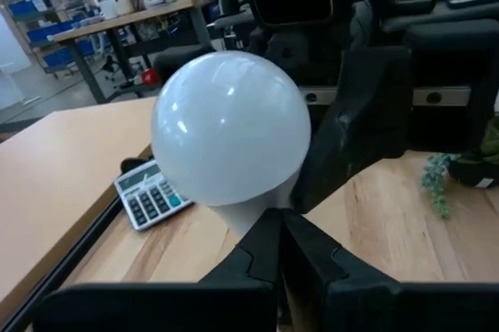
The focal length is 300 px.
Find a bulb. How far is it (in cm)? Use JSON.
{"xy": [232, 125], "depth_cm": 9.6}
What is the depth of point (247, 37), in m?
0.87
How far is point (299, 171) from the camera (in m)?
0.12
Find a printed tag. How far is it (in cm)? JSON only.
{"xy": [486, 181], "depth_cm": 41.1}
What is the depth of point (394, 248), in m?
0.38
